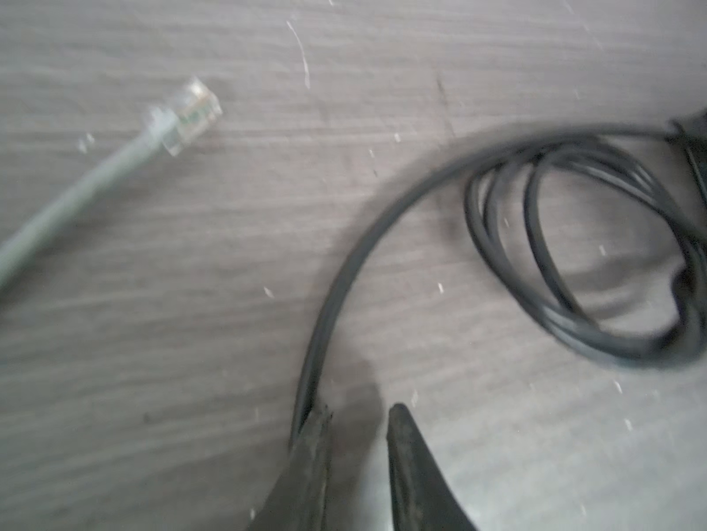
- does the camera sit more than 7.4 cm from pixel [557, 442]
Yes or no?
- Yes.
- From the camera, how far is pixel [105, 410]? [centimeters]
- Approximately 8.9 cm.
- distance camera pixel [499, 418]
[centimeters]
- Approximately 11.7 cm.
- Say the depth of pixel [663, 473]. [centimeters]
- Approximately 13.0 cm.
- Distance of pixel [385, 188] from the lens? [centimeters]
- Approximately 12.2 cm.
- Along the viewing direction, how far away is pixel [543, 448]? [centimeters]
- Approximately 11.9 cm.
